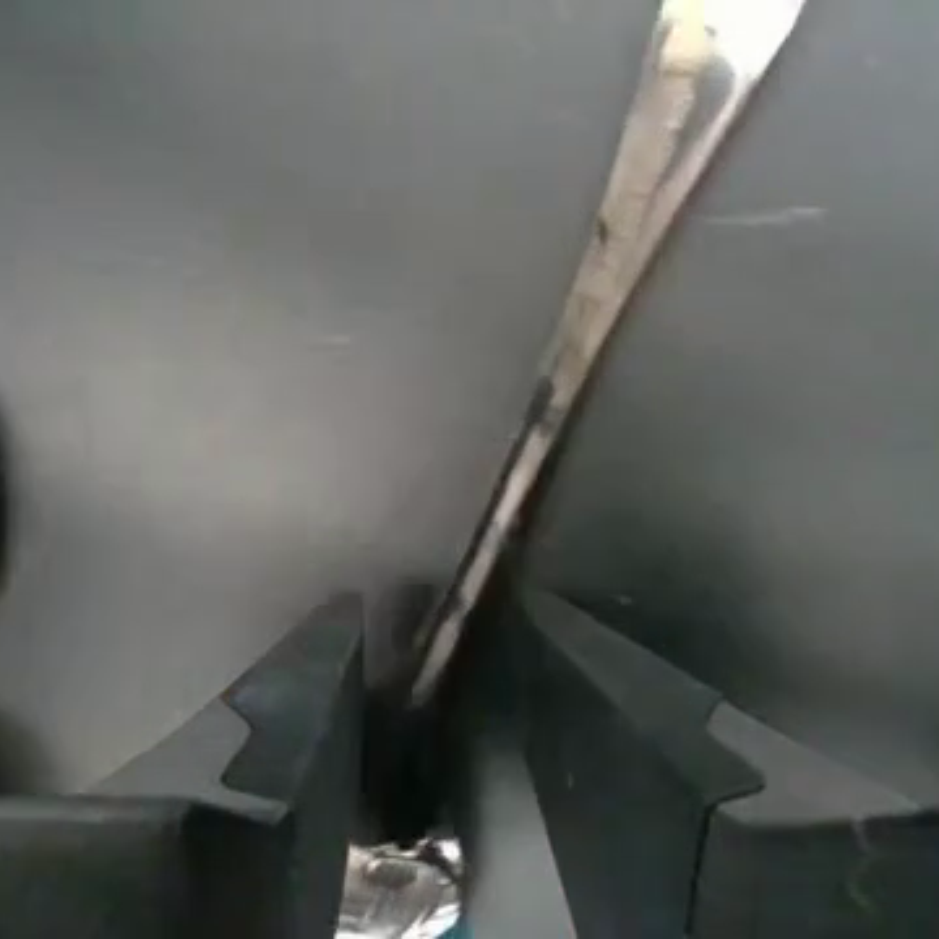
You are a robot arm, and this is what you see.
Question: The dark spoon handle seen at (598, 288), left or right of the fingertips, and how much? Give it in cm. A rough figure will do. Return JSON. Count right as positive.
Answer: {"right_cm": 2}

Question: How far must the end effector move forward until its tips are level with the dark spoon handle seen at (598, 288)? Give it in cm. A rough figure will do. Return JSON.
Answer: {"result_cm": 2}

